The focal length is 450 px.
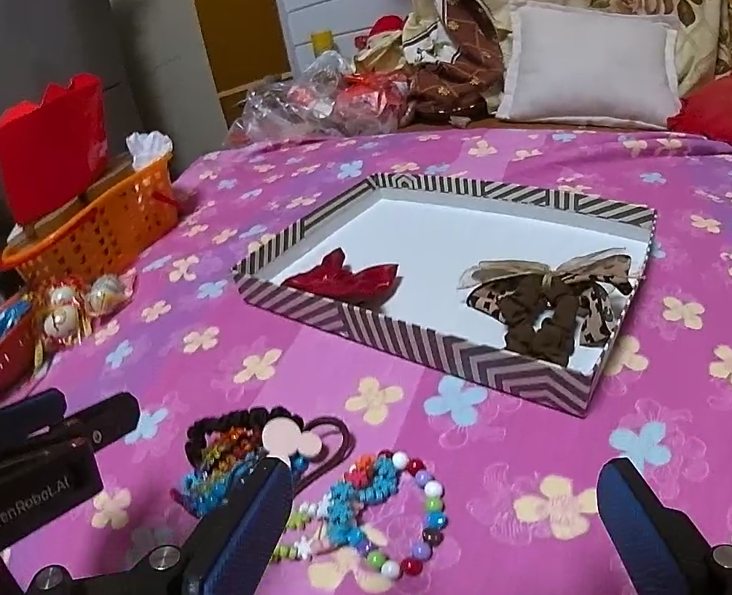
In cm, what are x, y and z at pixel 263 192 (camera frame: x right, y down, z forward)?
(-16.8, -17.0, 70.1)

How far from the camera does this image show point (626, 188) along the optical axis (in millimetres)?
464

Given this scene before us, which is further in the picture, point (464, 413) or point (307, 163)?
point (307, 163)

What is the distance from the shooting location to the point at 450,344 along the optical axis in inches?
10.47

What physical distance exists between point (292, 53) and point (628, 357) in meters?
1.405

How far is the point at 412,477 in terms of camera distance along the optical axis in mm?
231

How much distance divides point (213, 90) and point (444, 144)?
3.811 feet

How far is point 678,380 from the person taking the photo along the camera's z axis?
0.231m

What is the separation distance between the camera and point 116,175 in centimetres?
59.6

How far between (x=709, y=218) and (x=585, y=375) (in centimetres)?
33.3

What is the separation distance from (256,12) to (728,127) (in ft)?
4.458

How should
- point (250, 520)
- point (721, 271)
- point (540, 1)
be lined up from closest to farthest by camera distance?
point (250, 520) → point (721, 271) → point (540, 1)

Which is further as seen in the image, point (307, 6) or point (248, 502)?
point (307, 6)

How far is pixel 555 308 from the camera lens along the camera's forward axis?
11.40 inches

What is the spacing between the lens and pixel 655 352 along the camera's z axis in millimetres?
256

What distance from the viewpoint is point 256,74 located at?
1380mm

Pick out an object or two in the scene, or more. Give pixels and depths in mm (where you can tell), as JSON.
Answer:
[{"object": "leopard-print bow", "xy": [551, 302], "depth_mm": 290}, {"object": "striped shallow box", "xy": [435, 349], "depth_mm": 280}, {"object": "white pillow", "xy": [588, 68], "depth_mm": 809}, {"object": "red bow", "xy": [347, 280], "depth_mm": 370}, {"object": "coloured bead bracelet", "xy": [427, 513]}, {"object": "black scrunchie", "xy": [231, 422], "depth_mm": 263}]

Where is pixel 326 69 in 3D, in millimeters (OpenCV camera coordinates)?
(-122, -597, 1073)
